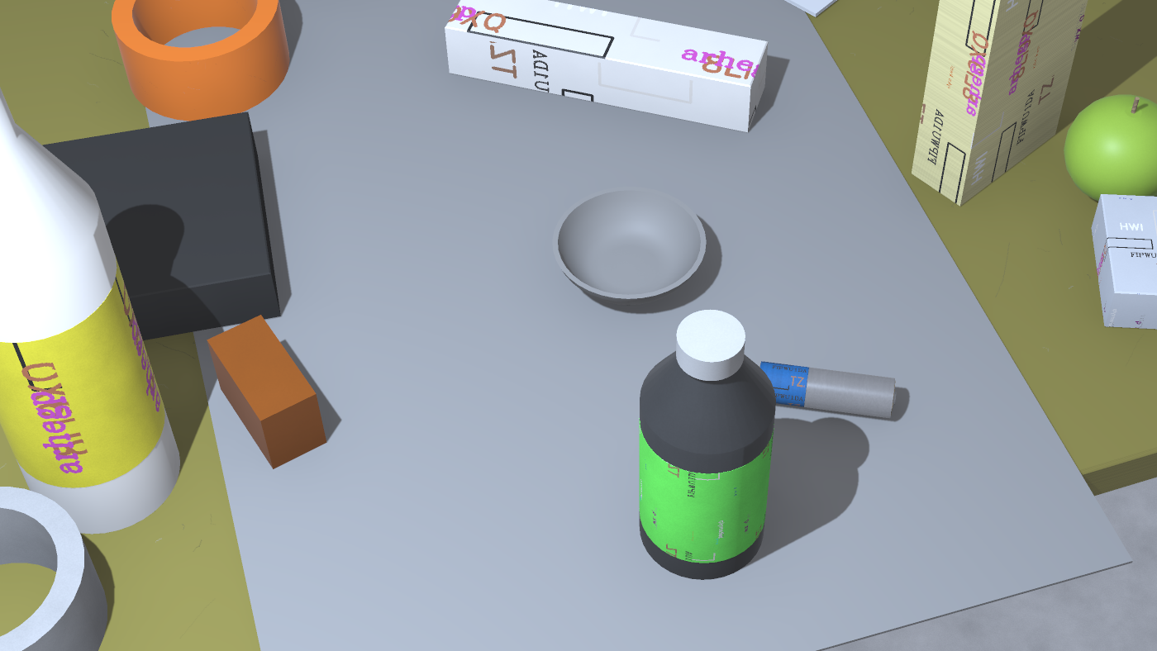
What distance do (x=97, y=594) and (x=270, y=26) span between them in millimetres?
387

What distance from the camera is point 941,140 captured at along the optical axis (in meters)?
1.019

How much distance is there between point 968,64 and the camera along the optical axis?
3.176 feet

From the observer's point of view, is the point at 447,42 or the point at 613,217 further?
the point at 447,42

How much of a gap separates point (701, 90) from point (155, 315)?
342 mm

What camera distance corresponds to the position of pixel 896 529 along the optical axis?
2.933 feet

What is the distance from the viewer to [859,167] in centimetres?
106.0

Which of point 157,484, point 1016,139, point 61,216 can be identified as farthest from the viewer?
point 1016,139

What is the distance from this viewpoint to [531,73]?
1099 mm

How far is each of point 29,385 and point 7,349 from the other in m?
0.026

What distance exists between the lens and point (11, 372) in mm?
809

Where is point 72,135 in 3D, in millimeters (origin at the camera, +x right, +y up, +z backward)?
(-308, 115, -1096)

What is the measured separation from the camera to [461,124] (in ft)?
3.583

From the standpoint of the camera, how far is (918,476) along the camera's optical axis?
91.5 cm

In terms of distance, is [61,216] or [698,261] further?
[698,261]

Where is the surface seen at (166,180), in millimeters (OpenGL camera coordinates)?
(-232, 82, -1015)

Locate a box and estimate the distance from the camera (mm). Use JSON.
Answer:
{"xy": [610, 59], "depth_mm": 1071}

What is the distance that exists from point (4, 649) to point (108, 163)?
0.321m
